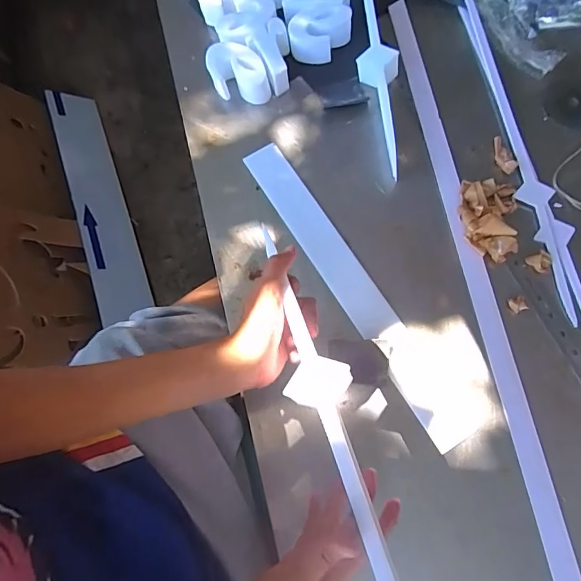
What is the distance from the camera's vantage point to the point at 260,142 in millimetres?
626

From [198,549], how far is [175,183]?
1.31 metres

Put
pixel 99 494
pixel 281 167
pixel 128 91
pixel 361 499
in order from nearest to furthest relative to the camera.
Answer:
1. pixel 361 499
2. pixel 99 494
3. pixel 281 167
4. pixel 128 91

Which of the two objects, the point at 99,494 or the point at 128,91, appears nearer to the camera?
the point at 99,494

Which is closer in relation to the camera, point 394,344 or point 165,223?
point 394,344

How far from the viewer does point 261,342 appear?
39.1cm

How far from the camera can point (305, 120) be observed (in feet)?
2.06

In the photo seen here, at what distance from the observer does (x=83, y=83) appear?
182.2cm

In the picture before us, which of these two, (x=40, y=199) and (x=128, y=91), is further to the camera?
(x=128, y=91)

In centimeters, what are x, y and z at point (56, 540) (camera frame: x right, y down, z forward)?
(-19.3, 20.9, 39.0)

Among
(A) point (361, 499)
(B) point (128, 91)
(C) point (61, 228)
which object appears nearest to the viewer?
(A) point (361, 499)

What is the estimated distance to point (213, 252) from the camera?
59.0 centimetres

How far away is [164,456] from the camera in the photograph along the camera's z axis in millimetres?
453

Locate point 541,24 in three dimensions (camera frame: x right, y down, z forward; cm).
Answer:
(37.9, -40.1, 62.2)

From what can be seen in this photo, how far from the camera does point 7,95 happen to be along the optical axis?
4.954ft

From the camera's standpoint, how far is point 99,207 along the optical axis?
4.815ft

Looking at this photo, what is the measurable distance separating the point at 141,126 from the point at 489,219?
5.305 feet

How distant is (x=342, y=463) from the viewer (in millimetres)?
334

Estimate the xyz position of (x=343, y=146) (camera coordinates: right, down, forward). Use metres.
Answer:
(0.076, -0.201, 0.610)

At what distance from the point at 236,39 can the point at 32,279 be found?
932mm

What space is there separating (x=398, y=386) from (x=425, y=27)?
0.55 meters

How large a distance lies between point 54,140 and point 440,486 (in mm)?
1576

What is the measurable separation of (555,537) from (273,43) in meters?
0.70
